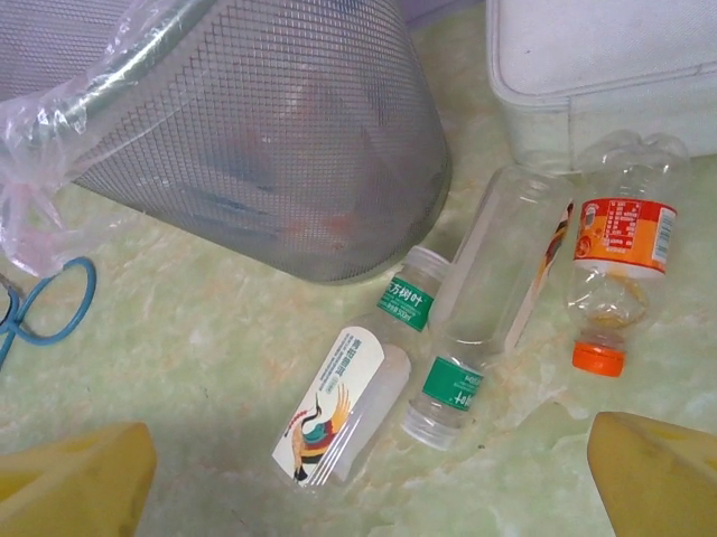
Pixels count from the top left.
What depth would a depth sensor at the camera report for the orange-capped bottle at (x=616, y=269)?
That's 0.267 meters.
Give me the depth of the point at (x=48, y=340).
Depth: 0.583 meters.
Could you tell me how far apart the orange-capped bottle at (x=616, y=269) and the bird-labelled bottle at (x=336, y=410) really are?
Around 0.206 meters.
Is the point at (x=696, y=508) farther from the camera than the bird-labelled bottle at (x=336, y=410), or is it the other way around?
That's the bird-labelled bottle at (x=336, y=410).
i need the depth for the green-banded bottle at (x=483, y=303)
0.303 meters, roughly.
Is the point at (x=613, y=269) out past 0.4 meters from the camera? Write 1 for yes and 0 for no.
0
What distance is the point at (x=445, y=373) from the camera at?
I'd estimate 0.299 meters.
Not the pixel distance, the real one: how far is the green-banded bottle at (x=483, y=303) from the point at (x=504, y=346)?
Roughly 0.032 meters in a straight line.
